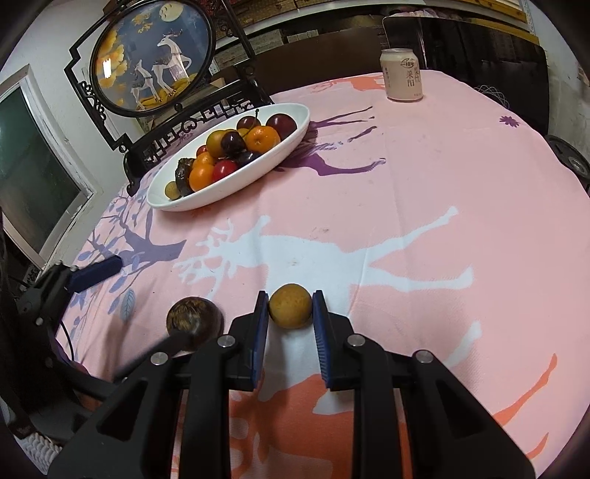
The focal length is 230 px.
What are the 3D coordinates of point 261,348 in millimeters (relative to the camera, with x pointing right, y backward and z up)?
(-13, -86, -44)

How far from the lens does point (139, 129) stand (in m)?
1.165

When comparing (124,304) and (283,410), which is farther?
(124,304)

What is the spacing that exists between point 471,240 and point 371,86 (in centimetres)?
41.2

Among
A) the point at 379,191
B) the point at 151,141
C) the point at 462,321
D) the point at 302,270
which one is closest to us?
the point at 462,321

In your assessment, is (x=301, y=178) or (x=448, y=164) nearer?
(x=448, y=164)

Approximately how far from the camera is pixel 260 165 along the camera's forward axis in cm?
20.6

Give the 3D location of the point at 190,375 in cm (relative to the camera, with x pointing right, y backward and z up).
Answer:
(-3.5, -6.2, -4.6)

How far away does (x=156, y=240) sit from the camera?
0.802 ft

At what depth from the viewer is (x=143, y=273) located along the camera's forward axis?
213 millimetres

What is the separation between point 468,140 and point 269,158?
0.220 m

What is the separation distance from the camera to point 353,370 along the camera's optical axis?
65 millimetres

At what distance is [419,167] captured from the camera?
173 millimetres

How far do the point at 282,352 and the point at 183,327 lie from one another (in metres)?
0.064

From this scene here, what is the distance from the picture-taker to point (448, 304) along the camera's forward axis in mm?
99

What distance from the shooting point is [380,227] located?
5.93 inches

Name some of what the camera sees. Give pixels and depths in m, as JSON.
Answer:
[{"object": "pale drink can", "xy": [403, 74], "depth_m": 0.246}, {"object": "pink deer-print tablecloth", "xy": [443, 177], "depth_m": 0.156}]

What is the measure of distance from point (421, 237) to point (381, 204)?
0.043 meters
